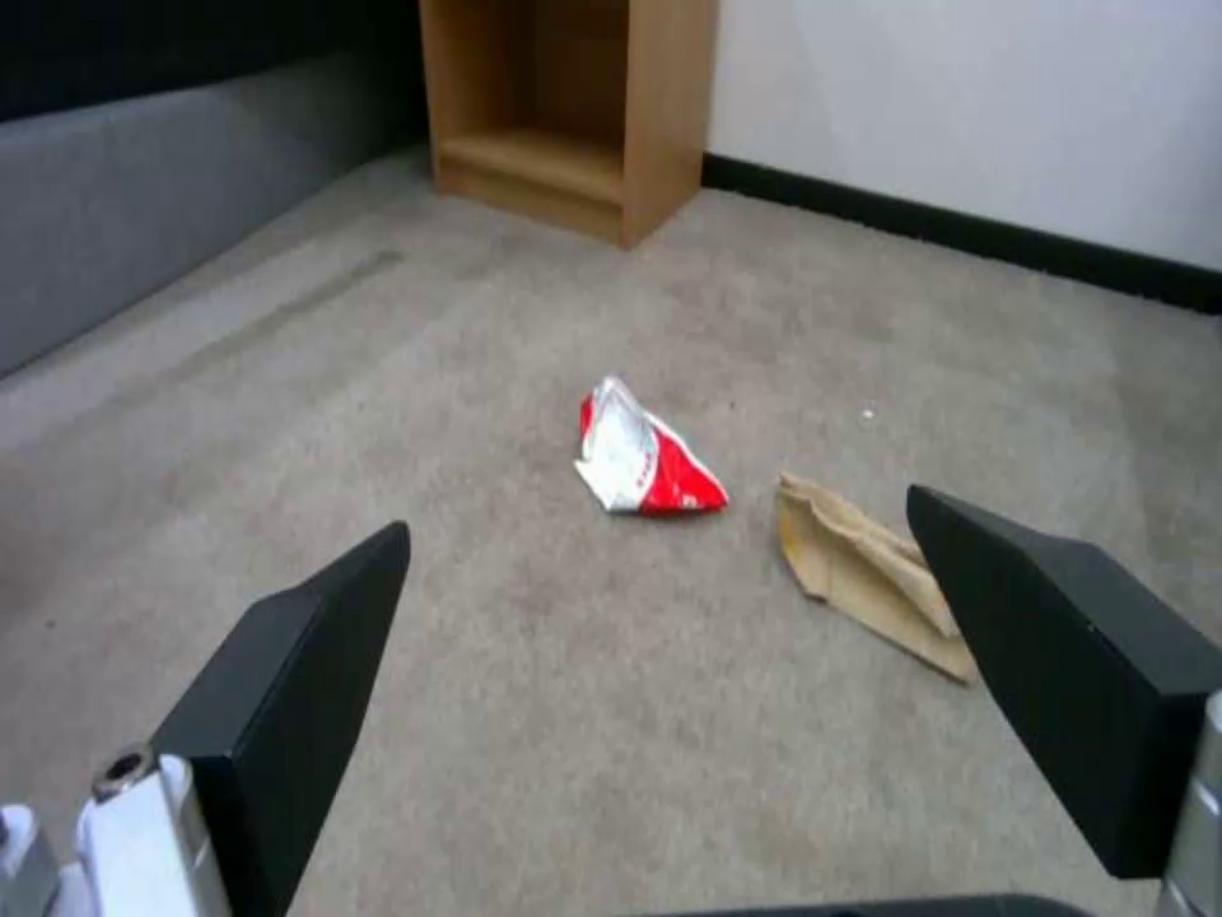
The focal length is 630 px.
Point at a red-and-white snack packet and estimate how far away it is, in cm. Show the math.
Position in the image: (643, 456)
Edges: (581, 406), (678, 513)
Span in pixels = sqrt((678 - 581)^2 + (513 - 406)^2) = 144 px
Actual span: about 14.1 cm
Depth = focal length * actual span / span in pixels = 630 * 14.1 / 144 = 61.7 cm
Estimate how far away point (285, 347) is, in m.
0.764
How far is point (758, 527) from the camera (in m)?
0.580
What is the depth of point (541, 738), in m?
0.428
